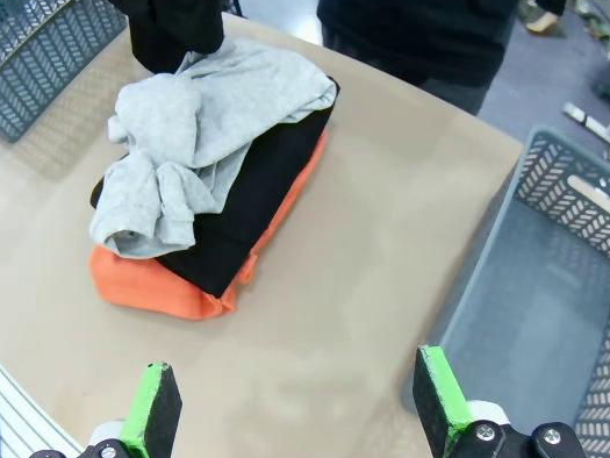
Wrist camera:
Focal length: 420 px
estimated depth of the surface at column 360, row 221 (cm): 46.4
the surface at column 589, row 93 vs the surface at column 91, row 190 nearer: surface at column 91, row 190
the surface at column 439, row 249 camera distance (cm): 45.0
line length the surface at column 517, row 63 to the surface at column 78, row 119 (cm): 197.8
true distance the surface at column 589, row 93 to the surface at column 350, row 407 (cm): 215.5
lens-to-surface at column 78, row 119 distance (cm): 53.4
